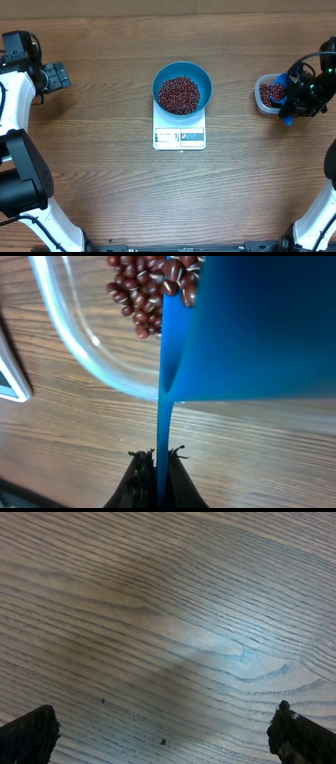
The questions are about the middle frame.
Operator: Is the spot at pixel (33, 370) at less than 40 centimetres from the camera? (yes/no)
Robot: Yes
